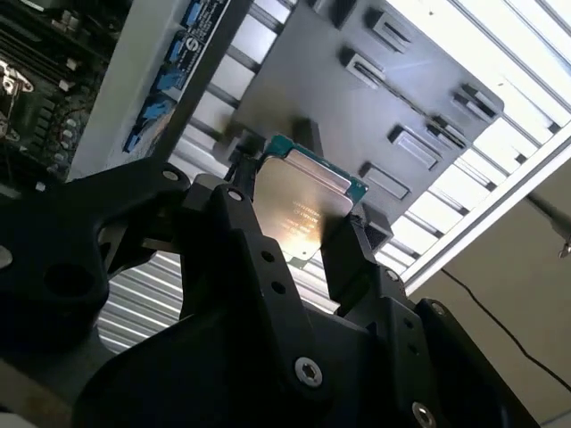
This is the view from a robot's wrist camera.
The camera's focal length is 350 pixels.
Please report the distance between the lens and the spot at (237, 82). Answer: I'd estimate 33.5 cm.
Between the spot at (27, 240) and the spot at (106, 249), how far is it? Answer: Around 2.2 cm, point to point.
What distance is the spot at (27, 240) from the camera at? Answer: Around 6.4 cm.
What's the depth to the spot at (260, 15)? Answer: Around 30.5 cm.
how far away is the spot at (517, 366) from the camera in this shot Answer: That's 185.1 cm.
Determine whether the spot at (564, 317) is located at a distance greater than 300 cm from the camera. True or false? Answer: False
